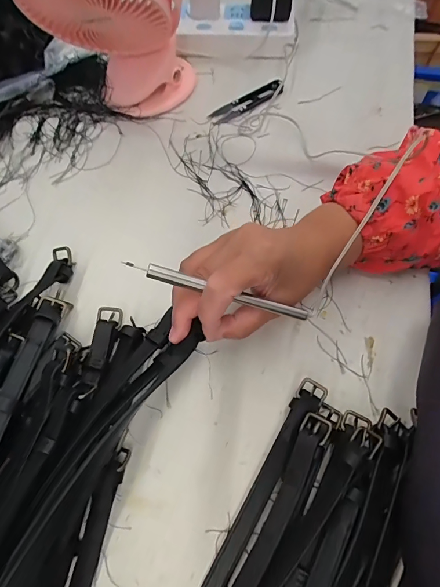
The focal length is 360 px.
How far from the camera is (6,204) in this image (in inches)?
15.13

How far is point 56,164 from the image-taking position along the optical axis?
40.1cm

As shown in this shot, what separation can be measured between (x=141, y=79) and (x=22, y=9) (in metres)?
0.120

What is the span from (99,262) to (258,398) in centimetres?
20.1

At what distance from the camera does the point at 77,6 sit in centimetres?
32.2

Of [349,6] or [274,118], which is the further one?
[349,6]

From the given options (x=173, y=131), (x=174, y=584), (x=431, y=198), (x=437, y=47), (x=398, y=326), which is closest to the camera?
(x=174, y=584)

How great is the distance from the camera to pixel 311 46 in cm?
46.2

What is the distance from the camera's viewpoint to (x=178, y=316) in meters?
0.268

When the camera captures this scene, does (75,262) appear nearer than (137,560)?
No

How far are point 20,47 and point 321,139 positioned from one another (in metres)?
0.382

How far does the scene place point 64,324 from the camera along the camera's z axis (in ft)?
1.109

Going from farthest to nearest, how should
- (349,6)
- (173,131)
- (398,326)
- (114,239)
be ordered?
1. (349,6)
2. (173,131)
3. (114,239)
4. (398,326)

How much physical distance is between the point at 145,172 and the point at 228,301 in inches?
8.87

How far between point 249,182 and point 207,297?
0.200 meters

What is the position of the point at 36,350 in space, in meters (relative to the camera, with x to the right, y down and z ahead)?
(-0.147, 0.046, 0.287)

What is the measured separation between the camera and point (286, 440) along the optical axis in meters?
0.283

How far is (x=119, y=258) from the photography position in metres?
0.358

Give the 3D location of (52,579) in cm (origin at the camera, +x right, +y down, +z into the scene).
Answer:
(-11.5, 19.7, 24.3)

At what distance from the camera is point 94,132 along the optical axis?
407 millimetres

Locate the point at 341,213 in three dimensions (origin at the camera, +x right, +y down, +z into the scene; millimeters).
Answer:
(101, -67, 306)

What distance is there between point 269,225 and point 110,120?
21.9 cm

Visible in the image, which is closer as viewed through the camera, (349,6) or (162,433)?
(162,433)
